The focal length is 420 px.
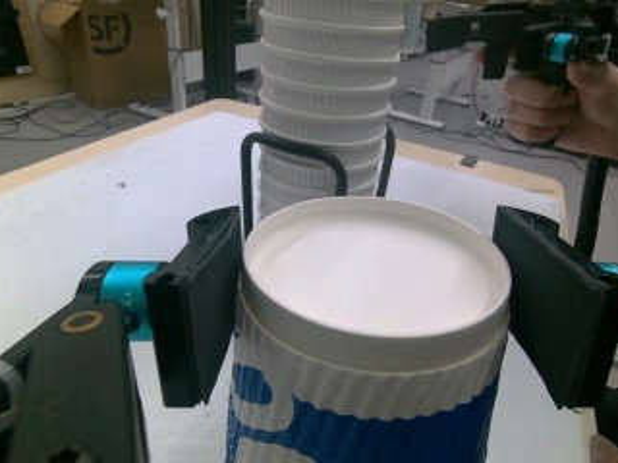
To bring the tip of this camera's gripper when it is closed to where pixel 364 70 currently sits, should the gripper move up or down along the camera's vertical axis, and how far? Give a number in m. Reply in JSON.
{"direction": "up", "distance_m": 0.090}

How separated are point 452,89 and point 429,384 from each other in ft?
10.95

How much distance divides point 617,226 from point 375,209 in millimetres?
2180

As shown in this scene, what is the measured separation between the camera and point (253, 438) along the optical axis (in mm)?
88

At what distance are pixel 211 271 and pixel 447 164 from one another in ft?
1.89

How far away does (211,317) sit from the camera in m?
0.08

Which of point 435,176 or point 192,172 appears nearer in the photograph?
point 192,172

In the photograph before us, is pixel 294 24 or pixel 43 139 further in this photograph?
pixel 43 139

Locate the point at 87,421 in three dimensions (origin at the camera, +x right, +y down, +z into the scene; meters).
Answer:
(-0.026, 0.022, 0.050)

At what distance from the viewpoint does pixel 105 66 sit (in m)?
2.37

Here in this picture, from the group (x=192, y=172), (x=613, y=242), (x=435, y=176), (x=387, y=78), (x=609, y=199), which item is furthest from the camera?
(x=609, y=199)

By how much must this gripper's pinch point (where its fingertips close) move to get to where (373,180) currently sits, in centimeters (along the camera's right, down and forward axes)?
(2.6, -4.0, 15.2)

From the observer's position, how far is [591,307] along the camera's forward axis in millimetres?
66

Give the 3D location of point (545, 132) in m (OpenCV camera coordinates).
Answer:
(0.196, -0.083, 0.336)

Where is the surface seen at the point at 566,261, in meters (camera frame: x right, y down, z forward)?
(0.047, 0.005, 0.074)

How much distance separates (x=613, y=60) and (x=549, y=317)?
26.0 cm

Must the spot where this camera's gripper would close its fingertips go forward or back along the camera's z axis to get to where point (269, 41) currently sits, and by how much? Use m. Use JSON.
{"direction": "forward", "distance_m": 0.107}

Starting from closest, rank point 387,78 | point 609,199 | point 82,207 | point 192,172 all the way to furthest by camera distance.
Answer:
point 387,78 → point 82,207 → point 192,172 → point 609,199

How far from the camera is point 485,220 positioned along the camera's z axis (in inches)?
17.39

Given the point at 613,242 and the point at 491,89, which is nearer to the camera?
the point at 613,242

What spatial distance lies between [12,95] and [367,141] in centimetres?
280.9

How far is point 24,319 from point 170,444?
0.14 metres

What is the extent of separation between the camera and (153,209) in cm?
40.8

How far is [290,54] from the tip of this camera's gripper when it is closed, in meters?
0.14

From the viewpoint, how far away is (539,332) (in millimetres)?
80

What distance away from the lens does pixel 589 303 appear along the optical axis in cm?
6.7

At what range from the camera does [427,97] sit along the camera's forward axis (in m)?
2.72
